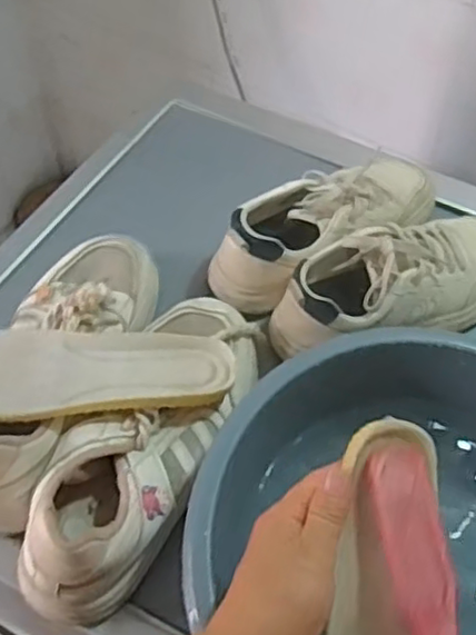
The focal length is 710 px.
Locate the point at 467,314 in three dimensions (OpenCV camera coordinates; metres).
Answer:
(0.214, -0.003, 0.647)

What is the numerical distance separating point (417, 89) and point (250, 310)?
57.0 cm

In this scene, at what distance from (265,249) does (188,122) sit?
29.9 centimetres

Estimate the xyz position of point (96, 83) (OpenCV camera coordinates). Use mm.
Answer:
(-350, -580, 1745)

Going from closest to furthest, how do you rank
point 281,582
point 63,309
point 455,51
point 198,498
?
point 281,582 < point 198,498 < point 63,309 < point 455,51

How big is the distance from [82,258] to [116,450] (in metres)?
0.195

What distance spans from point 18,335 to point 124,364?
8.6cm

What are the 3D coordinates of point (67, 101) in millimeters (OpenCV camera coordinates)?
(-425, -542, 1774)

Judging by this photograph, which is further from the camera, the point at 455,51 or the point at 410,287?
the point at 455,51

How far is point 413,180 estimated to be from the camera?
27.26 inches

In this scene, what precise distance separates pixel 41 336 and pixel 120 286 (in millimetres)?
87

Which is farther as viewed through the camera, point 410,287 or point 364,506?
point 410,287

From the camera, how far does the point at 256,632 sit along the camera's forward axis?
1.237ft

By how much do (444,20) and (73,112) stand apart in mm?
1121

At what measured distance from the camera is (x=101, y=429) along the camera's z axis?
1.738 ft

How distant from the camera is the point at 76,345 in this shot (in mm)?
567

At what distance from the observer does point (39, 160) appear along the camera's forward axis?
71.06 inches

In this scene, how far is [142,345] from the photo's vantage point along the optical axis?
1.868 feet

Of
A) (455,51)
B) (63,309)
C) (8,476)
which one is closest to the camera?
(8,476)

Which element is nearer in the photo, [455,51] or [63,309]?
[63,309]

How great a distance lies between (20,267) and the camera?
709mm

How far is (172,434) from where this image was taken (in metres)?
0.546

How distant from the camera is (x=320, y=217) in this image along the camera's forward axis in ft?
2.054
